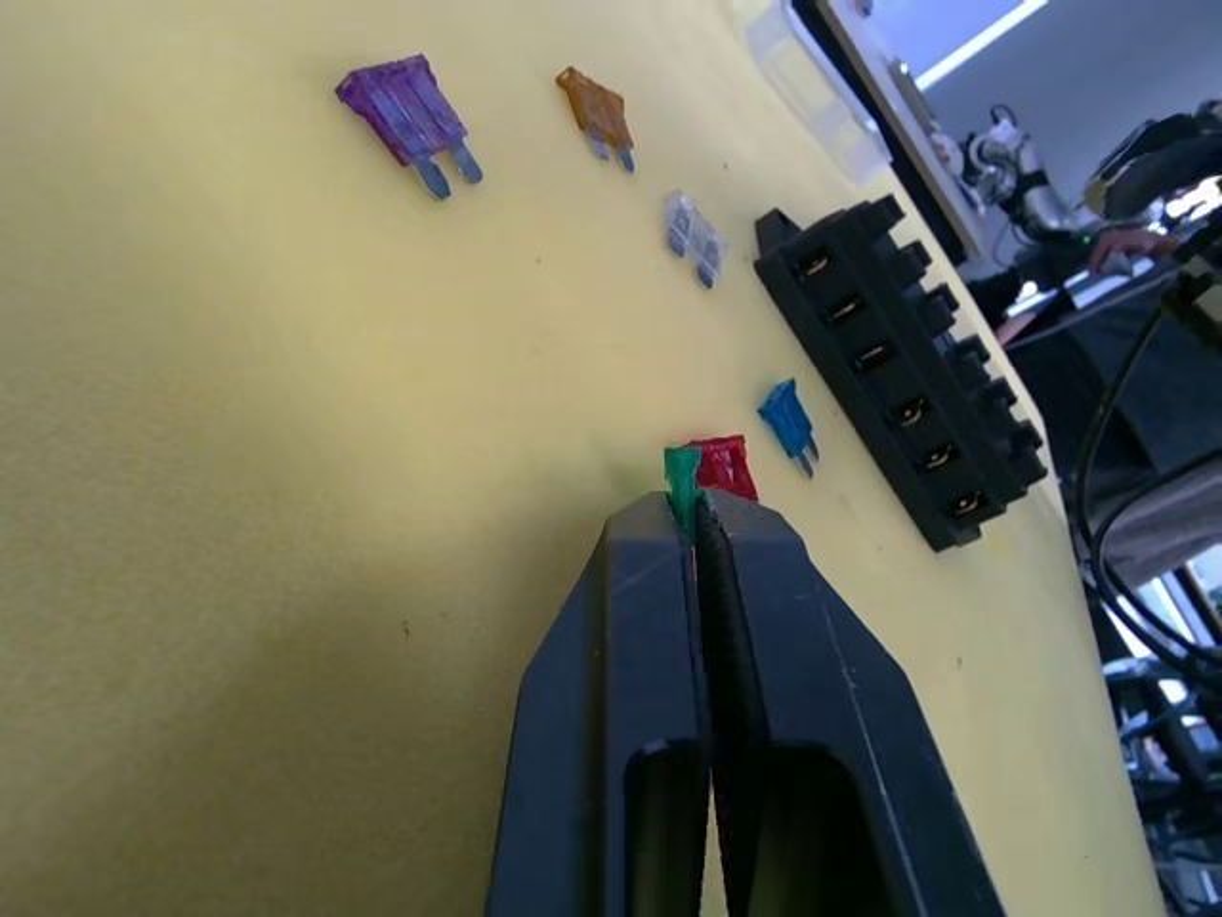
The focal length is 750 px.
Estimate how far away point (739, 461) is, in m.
0.14
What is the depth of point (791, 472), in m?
0.18
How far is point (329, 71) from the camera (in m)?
0.12
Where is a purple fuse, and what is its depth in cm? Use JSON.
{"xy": [405, 113], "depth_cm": 11.7}
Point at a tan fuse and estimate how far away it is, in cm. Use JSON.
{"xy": [596, 109], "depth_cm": 17.7}
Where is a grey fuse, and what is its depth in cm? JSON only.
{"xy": [692, 230], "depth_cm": 20.0}
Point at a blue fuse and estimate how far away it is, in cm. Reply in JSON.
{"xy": [785, 417], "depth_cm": 17.8}
